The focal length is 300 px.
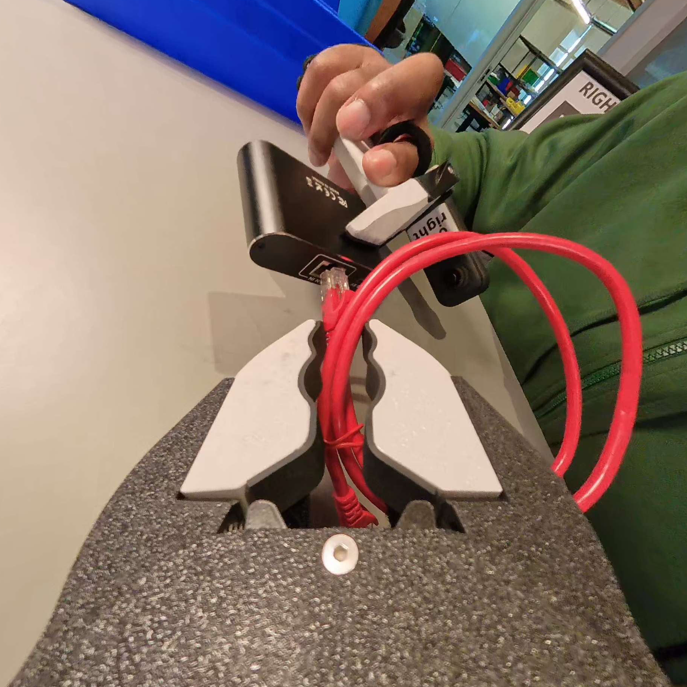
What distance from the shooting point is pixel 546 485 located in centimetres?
6.4

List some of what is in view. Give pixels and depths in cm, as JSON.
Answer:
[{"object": "white table", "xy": [80, 261], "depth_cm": 15.4}, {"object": "black switch", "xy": [294, 207], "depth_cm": 12.4}]

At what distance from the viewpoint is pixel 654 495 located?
22.4 centimetres

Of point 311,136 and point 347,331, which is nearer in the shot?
point 347,331

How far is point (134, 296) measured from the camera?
0.159 m

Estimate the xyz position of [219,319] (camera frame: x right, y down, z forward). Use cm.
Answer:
(-7.3, -1.4, 17.9)

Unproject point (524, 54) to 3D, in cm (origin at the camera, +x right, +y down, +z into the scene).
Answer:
(223.2, -358.3, 380.5)

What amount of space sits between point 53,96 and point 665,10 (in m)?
2.741

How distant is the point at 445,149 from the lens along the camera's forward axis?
1.213ft

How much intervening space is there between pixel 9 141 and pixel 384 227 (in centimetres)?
21.1

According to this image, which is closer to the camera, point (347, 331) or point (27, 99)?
point (347, 331)

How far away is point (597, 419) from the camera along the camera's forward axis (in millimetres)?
251

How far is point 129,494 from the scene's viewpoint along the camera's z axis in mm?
61

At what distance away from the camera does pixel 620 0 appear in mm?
3471

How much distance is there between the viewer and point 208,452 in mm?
70

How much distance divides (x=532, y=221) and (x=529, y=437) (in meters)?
0.244

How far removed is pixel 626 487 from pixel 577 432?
157 millimetres

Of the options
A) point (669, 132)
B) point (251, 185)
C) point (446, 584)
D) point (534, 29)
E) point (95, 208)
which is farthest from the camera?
point (534, 29)
